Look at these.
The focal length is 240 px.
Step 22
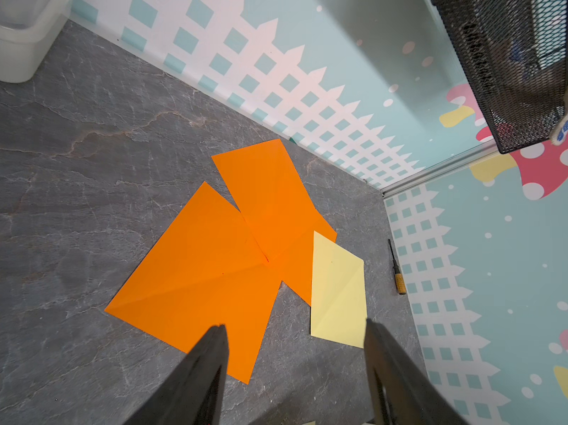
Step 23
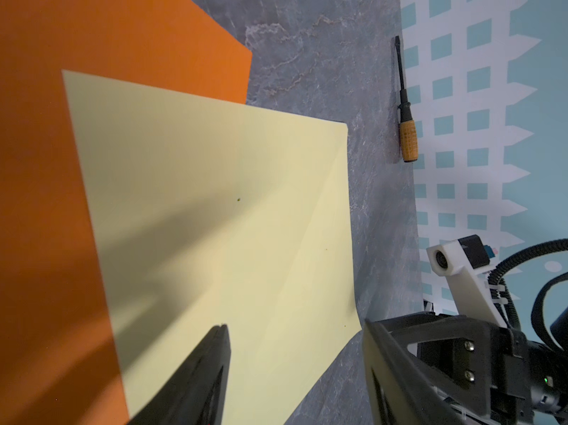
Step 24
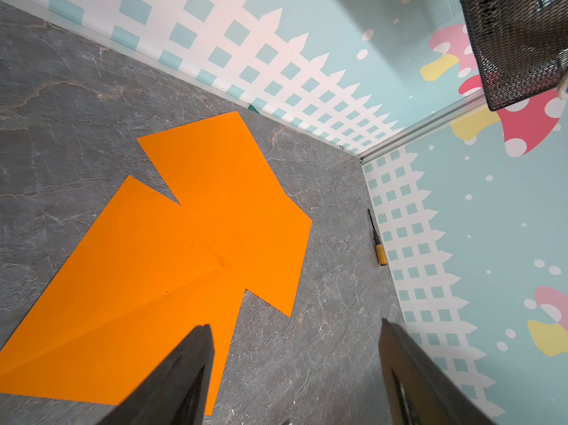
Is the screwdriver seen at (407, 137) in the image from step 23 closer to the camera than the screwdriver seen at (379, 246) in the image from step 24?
Yep
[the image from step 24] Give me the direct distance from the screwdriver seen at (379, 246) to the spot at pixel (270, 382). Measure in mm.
462 mm
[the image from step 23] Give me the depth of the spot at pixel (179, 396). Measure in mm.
64 mm
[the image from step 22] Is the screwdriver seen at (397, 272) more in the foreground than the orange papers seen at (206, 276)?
Nope
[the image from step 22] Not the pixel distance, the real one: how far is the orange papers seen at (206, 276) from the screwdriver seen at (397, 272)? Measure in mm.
596 mm
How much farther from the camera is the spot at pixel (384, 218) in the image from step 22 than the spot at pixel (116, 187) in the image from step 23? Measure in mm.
710 mm
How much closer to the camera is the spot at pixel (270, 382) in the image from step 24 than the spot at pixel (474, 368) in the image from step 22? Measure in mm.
308 mm
